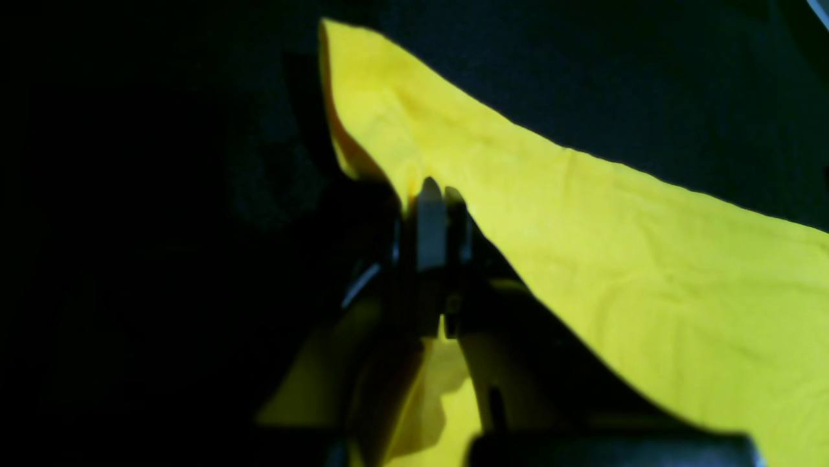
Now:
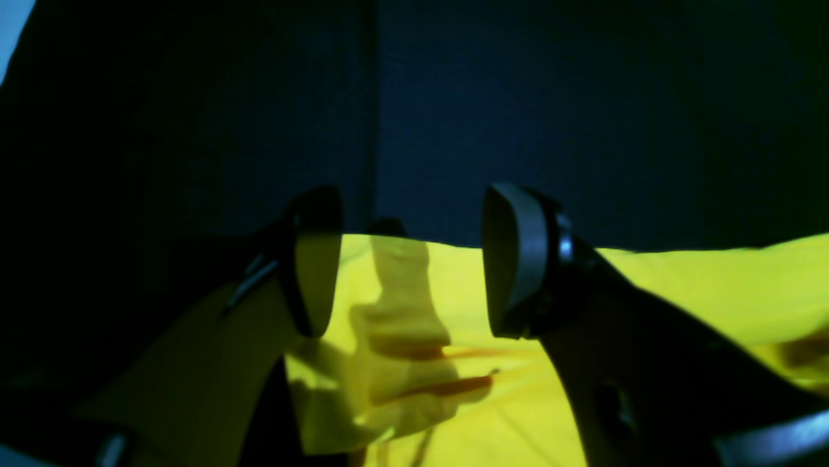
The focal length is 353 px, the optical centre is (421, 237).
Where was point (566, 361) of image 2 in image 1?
on the gripper
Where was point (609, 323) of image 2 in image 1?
on the gripper
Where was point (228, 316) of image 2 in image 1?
on the gripper
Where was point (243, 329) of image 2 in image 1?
on the gripper
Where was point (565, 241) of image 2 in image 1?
on the gripper
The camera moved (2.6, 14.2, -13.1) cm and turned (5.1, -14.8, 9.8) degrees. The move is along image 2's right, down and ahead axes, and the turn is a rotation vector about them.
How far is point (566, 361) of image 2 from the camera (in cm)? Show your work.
Match in image 1: it moves with the camera, so can't triangulate
Estimated depth ≈ 7.8 cm
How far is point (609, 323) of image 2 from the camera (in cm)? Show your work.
Match in image 1: it moves with the camera, so can't triangulate
Estimated depth ≈ 6.5 cm
